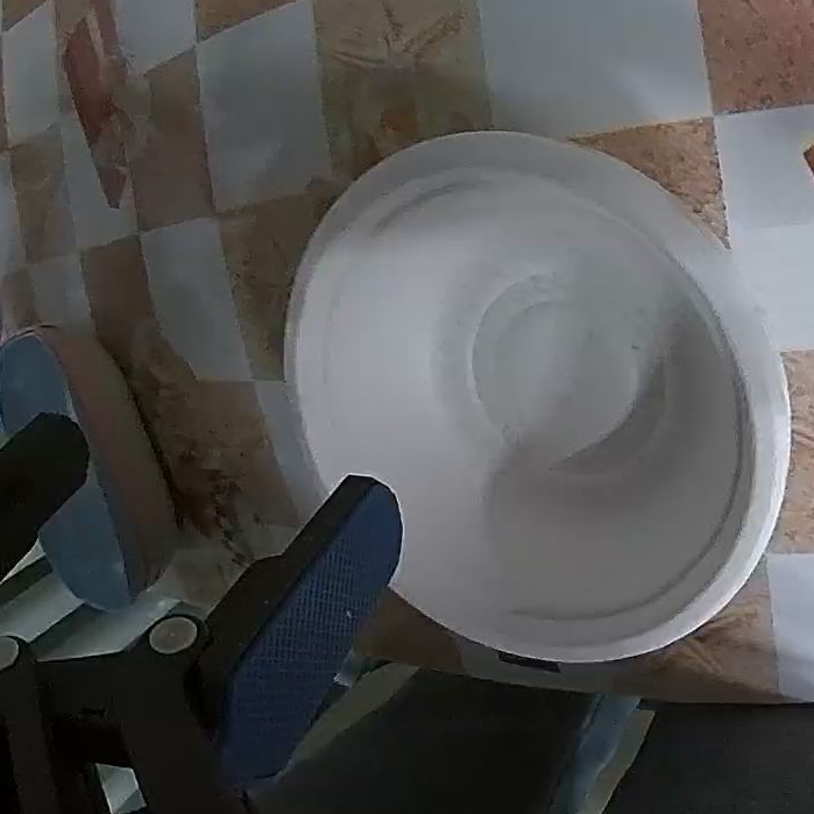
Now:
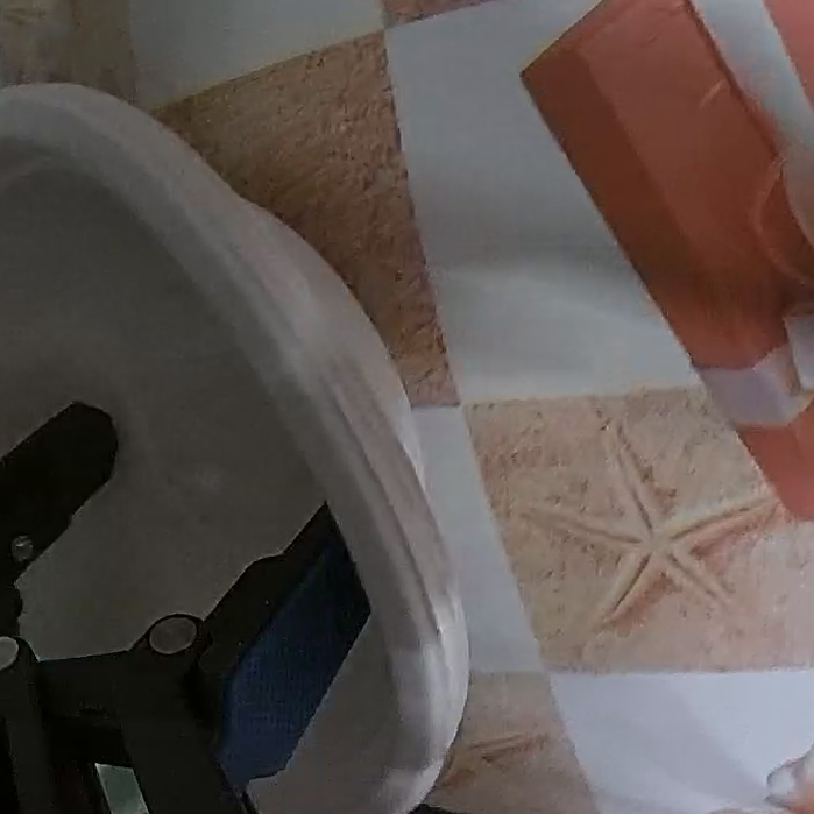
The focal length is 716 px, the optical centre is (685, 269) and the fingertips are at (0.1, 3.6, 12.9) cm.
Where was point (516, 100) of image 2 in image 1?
[800, 168]
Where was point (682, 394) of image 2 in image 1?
out of view
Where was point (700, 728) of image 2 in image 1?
out of view
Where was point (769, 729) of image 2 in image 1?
out of view
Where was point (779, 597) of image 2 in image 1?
out of view
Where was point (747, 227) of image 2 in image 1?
out of view
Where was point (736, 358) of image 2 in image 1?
out of view
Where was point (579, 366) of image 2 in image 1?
out of view
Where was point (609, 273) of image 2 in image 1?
out of view
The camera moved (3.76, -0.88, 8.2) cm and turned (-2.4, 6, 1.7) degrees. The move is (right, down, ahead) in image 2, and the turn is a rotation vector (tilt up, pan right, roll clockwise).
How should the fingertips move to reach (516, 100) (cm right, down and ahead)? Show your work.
Same point in image 1: (800, 168)
Lens distortion: small
Corrected for the turn = (800, 168) rotated by (2.4, -6, -1.7) degrees = (721, 136)
Shift in x = 721 - 516 = 205 px
Pixels from centre = 721 - 685 = 36 px
Depth = (focal length * move right - pixels from centre * move ahead) / shift = (716 * 3.76 - 36 * 8.2) / 205 = (2692.16 - 295.2) / 205 = 2396.96 / 205 = 11.7 cm
Right of the camera ≈ -2.9 cm
Down from the camera ≈ -2.9 cm
Offset = (right, down, depth) - fingertips = (-2.9, -2.9, 11.7) - (0.1, 3.6, 12.9) = (-3.0, -6.5, -1.2) cm
If I closed now, would that point be between the fingertips? no
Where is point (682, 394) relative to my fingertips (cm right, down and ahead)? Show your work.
Same point in image 1: out of view, so can't triangulate
Depth by eye ≈ 12.2 cm
Right of the camera = (x - centre x) * depth / focal length = (682 - 685) * 12.2 / 716 = -0.1 cm
Down from the camera = (y - centre y) * depth / focal length = (394 - 269) * 12.2 / 716 = 2.1 cm
Offset = (right, down, depth) - fingertips = (-0.1, 2.1, 12.2) - (0.1, 3.6, 12.9) = (-0.2, -1.5, -0.7) cm
If I closed now, would that point be between the fingertips? maybe
